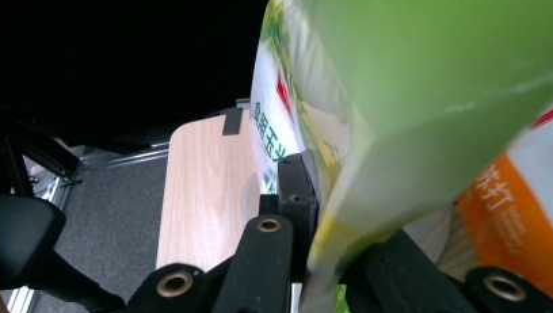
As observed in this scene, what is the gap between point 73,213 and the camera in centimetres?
113.7

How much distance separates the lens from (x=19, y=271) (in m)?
0.265

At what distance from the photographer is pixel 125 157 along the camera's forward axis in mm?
1252

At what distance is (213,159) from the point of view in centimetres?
35.5

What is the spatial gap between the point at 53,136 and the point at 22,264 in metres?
1.010

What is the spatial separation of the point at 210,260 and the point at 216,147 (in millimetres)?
139

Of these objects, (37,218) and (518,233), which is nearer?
(518,233)

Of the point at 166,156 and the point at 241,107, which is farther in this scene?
the point at 166,156

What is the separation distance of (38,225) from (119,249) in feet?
2.745

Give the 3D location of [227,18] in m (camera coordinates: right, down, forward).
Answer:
(-0.123, -0.345, 0.732)

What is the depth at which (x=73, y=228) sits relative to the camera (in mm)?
1100

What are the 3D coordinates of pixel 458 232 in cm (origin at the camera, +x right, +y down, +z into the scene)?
(10.2, 4.3, 16.4)

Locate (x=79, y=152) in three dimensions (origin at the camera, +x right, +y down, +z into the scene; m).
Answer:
(-0.871, -0.018, 1.288)

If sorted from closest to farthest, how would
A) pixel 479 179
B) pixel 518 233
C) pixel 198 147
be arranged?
1. pixel 518 233
2. pixel 479 179
3. pixel 198 147

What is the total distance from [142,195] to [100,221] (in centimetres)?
17.5

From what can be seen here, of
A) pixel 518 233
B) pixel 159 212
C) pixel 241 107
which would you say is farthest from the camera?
pixel 159 212

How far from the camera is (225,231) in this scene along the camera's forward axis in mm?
300

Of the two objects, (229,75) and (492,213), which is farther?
(229,75)

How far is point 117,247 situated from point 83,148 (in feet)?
1.770

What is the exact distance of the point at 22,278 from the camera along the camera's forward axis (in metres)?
0.265

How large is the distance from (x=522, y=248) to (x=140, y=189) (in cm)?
121.0

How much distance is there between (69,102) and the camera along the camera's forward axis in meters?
0.937

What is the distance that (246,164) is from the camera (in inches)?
13.44
